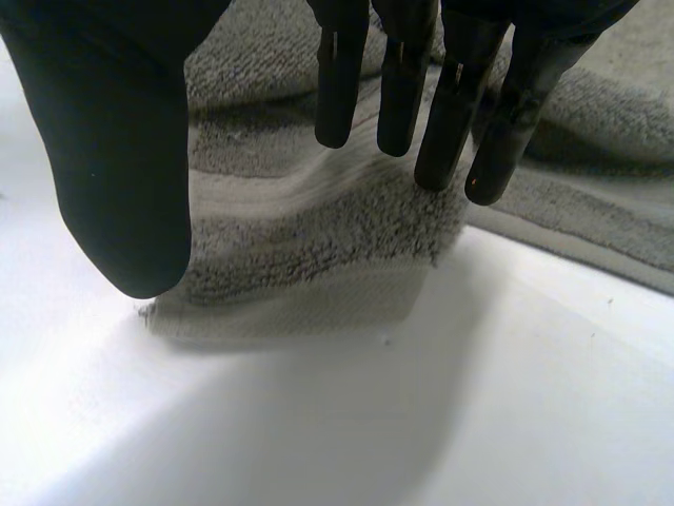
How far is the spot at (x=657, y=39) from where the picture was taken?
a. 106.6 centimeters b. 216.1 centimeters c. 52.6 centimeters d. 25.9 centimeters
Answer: c
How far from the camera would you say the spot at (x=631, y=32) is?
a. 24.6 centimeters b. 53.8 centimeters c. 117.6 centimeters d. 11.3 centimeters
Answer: b
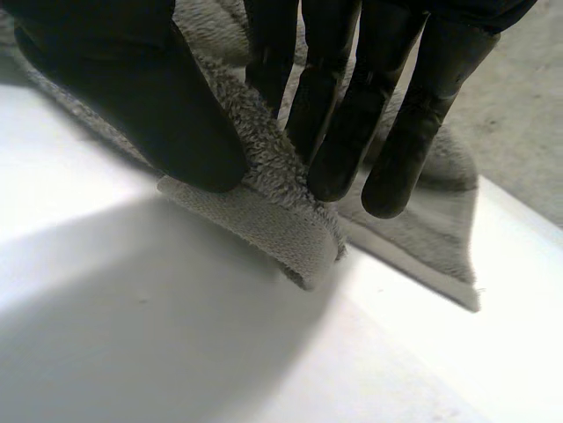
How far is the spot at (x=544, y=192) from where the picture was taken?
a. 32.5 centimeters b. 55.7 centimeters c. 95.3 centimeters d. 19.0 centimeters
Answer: b
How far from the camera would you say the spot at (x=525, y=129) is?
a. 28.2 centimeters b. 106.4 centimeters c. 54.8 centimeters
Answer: c
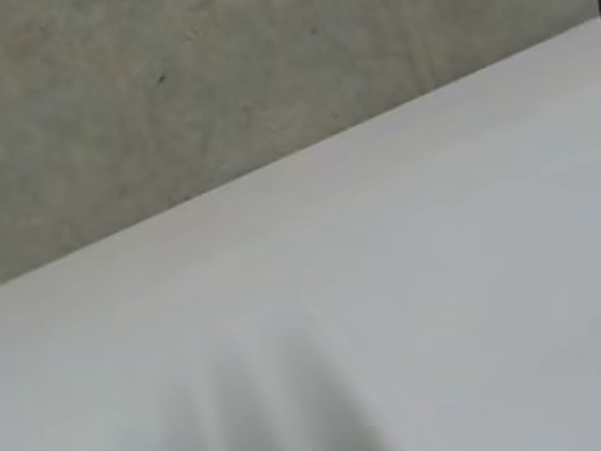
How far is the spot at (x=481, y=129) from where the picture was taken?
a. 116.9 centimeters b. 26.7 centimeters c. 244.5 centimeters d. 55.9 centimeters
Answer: d
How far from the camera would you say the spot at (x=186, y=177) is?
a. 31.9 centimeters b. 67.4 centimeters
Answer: b
